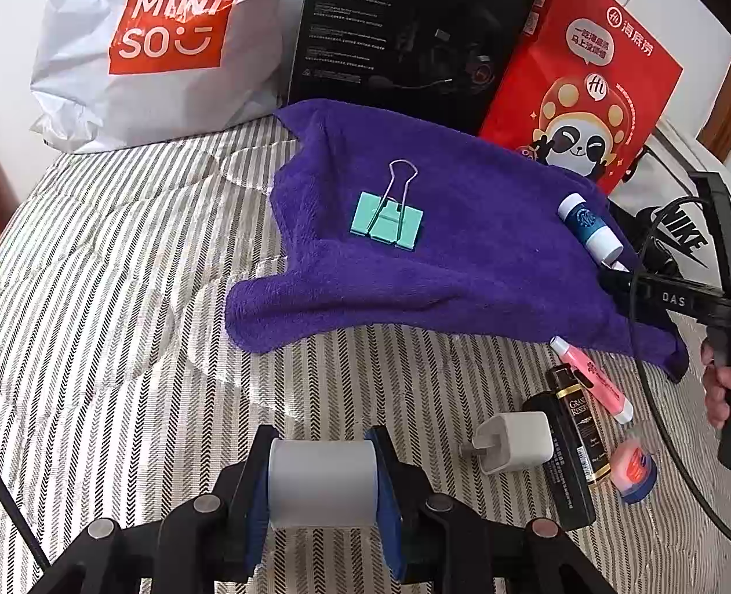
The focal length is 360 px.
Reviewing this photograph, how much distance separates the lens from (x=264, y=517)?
7.8cm

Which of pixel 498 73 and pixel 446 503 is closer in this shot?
pixel 446 503

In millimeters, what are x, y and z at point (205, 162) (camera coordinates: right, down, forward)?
(-125, -113, 254)

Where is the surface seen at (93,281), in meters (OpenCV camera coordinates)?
(-0.156, -0.015, 0.163)

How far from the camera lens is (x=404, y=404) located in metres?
0.167

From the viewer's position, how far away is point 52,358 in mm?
128

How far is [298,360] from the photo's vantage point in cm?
16.8

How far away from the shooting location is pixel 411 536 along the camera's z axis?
2.52 inches

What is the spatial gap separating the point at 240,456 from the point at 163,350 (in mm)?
66

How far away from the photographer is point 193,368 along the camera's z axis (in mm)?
150

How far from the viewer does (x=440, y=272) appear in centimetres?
17.4

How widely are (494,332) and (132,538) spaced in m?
0.202

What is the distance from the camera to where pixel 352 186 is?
25.8cm

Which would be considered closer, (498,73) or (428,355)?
(428,355)

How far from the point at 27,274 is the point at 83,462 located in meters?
0.138

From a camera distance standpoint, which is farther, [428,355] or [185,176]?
[185,176]

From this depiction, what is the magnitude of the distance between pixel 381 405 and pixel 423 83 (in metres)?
0.311

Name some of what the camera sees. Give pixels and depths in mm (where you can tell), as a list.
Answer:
- black bottle (571, 453): 158 mm
- purple towel (472, 266)
- pink tube (595, 378): 201 mm
- white cylinder (323, 483): 88 mm
- white charger plug (515, 442): 140 mm
- small round tin (634, 470)
